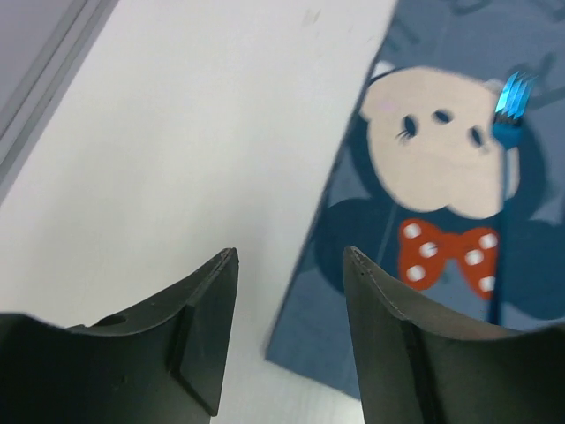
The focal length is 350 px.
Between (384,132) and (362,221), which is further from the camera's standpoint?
(384,132)

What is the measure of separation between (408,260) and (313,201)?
0.078 m

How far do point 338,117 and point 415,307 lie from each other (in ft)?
0.716

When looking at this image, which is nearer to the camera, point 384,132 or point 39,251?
point 39,251

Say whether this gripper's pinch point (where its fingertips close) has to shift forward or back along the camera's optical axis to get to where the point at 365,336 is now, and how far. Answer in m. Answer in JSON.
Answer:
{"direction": "back", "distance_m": 0.043}

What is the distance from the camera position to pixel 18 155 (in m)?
0.250

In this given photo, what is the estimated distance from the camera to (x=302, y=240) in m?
0.240

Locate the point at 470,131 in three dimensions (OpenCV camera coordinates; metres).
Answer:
(0.150, -0.067, 0.280)

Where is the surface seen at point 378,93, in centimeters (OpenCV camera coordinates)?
(7.6, -10.0, 28.7)

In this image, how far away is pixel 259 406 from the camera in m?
0.204

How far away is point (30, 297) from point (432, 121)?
31.6cm

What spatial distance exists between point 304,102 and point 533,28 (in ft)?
0.790

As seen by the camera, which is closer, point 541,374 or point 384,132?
point 541,374

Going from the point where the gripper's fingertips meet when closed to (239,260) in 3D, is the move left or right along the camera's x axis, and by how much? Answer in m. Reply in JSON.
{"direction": "left", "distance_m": 0.033}

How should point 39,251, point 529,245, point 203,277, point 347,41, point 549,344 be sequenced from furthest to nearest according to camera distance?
point 347,41 → point 529,245 → point 39,251 → point 203,277 → point 549,344

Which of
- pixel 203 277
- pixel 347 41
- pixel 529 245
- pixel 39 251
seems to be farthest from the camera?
pixel 347 41

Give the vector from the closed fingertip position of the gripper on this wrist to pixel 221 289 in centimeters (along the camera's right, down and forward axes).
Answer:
(-2.3, 0.7, -3.3)

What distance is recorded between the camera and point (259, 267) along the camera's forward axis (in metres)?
0.232

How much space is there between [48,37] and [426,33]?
13.31 inches

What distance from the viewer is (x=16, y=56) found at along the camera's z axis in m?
0.286

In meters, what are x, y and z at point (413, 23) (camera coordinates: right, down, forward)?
(0.117, -0.175, 0.316)

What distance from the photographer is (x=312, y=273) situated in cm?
23.3

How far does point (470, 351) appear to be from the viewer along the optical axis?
0.145ft

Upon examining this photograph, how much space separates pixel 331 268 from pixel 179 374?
0.554ft

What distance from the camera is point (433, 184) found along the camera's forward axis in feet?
0.857

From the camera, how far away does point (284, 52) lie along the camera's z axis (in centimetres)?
29.6

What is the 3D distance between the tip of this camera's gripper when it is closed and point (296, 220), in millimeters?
97
